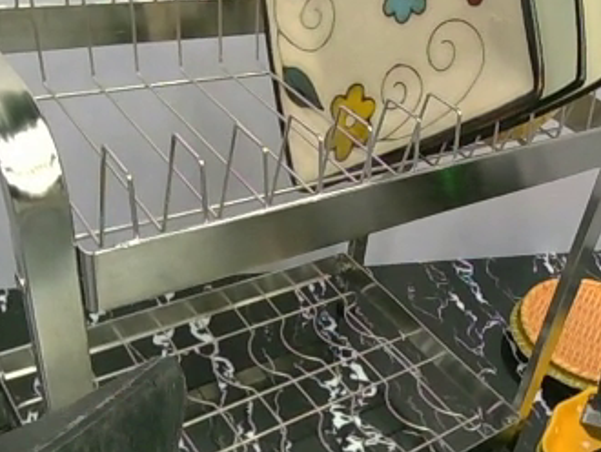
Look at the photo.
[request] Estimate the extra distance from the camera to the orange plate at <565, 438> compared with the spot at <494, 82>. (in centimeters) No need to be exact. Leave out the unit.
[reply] 29
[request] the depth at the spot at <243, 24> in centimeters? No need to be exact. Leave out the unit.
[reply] 55
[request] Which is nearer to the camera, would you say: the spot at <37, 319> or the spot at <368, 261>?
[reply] spot at <37, 319>
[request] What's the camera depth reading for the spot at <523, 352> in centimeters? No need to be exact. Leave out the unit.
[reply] 76
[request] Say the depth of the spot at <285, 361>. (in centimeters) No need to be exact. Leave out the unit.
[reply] 75
